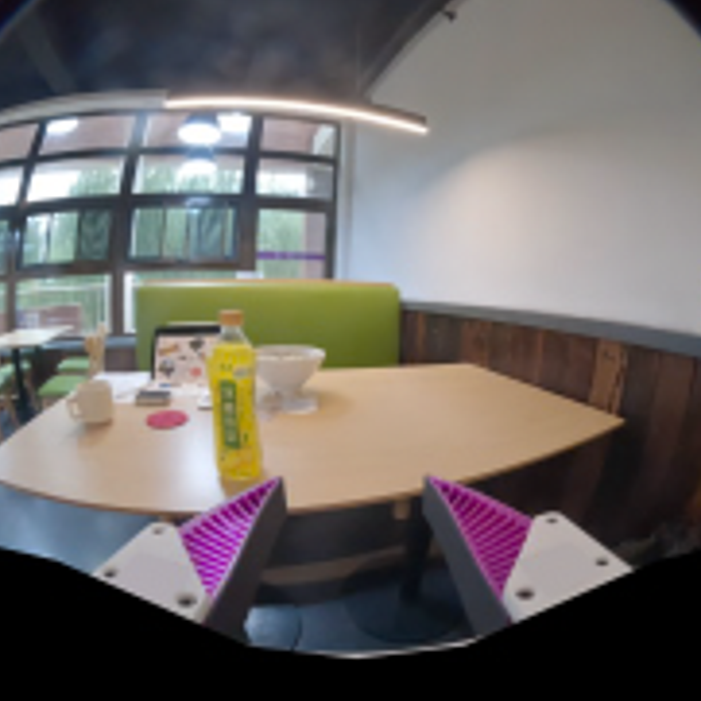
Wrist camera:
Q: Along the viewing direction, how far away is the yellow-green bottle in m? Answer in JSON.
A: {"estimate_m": 0.415}
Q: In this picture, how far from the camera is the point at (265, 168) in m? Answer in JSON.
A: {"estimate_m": 3.189}
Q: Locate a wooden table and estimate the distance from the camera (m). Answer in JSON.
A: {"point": [389, 427], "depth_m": 0.647}
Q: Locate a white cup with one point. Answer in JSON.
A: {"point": [94, 404]}
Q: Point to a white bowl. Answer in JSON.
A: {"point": [288, 373]}
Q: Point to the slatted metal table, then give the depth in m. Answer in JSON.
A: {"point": null, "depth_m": null}
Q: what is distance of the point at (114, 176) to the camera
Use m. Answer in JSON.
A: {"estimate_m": 2.533}
